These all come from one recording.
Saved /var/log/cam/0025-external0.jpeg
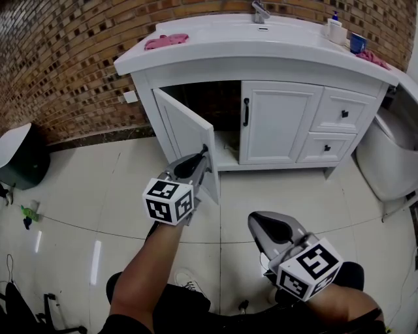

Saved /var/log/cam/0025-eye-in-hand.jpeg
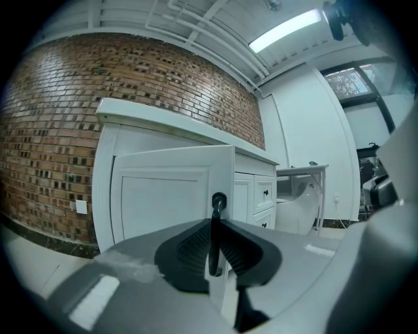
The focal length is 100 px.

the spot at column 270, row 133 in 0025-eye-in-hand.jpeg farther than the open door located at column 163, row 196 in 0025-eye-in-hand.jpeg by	1.4 metres
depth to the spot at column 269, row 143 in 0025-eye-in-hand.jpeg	1.5 metres
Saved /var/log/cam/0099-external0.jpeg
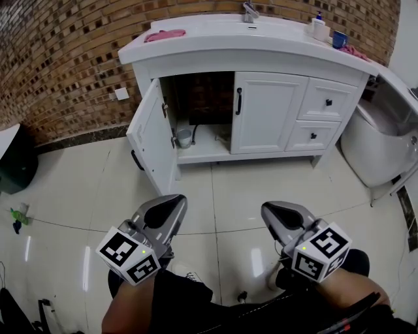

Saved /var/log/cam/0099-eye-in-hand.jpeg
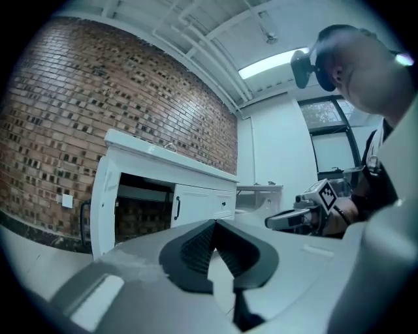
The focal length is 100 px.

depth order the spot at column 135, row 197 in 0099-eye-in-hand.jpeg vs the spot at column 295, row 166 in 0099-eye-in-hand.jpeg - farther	the spot at column 295, row 166 in 0099-eye-in-hand.jpeg
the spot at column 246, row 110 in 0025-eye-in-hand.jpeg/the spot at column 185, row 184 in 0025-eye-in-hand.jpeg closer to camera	the spot at column 185, row 184 in 0025-eye-in-hand.jpeg
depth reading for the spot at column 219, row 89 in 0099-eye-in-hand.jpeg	1.6 metres
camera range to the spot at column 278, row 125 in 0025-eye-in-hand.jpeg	1.4 metres
